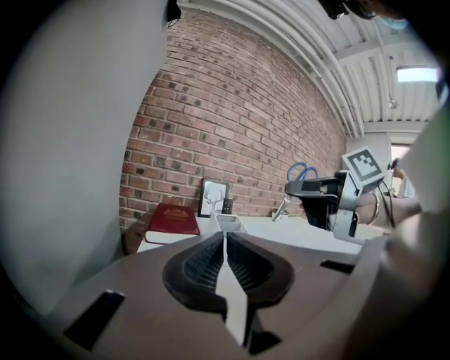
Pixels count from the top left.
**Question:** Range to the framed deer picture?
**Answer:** 22.2 in

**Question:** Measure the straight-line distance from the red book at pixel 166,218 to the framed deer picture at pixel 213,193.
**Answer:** 10.8 in

